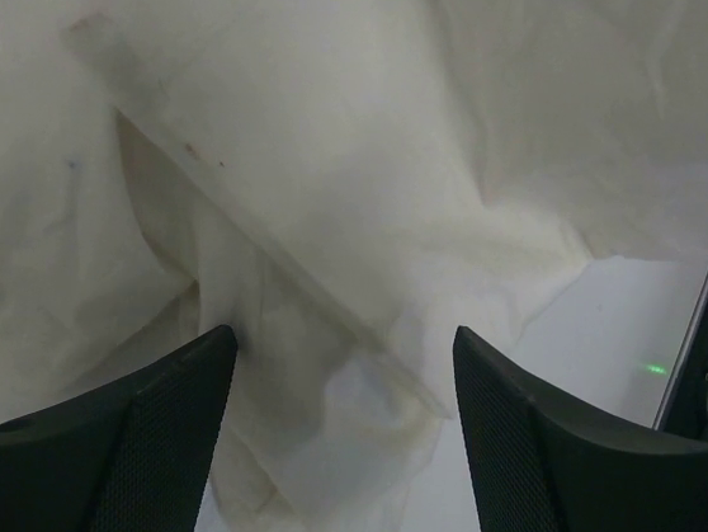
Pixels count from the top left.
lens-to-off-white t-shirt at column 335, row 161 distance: 7.0 inches
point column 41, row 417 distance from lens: 3.2 inches
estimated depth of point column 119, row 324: 5.6 inches
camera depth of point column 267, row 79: 6.6 inches
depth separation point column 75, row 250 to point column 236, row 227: 0.9 inches
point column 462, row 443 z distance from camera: 9.2 inches
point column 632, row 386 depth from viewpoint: 13.0 inches
